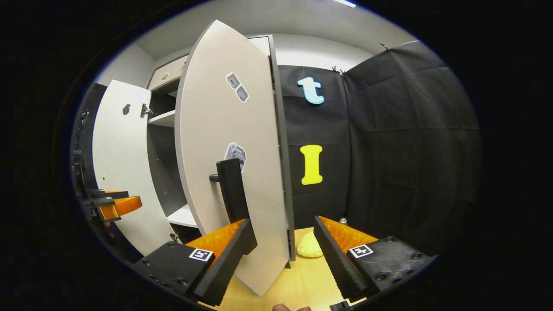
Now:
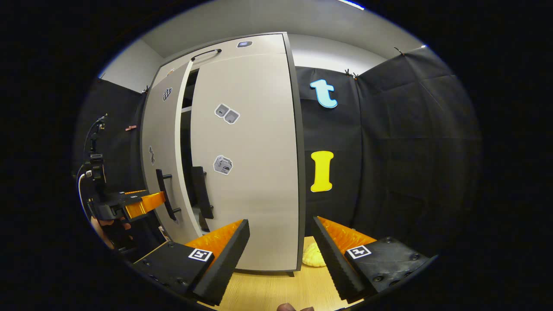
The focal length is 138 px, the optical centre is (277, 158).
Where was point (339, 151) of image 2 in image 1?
[328, 145]
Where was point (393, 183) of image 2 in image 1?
[382, 174]
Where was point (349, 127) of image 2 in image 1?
[336, 121]
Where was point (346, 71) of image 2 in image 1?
[333, 68]
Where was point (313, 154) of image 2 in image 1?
[302, 148]
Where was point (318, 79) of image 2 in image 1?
[305, 76]
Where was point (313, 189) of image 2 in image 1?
[303, 182]
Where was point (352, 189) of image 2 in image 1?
[342, 181]
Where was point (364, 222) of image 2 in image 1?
[357, 213]
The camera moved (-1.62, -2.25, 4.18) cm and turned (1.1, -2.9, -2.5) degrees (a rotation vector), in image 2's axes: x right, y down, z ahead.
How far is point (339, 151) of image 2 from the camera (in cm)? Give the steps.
In image 1: (328, 145)
Lens distortion: small
With the camera's turn undone = (328, 145) rotated by (-1.1, 2.9, 2.5) degrees = (336, 150)
Disparity in x = 336 - 339 = -3 px, too small to triangulate
Estimated depth ≈ 95.7 cm
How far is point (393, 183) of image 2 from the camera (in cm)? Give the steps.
In image 1: (382, 174)
Lens distortion: too large to triangulate
Estimated depth ≈ 65.9 cm
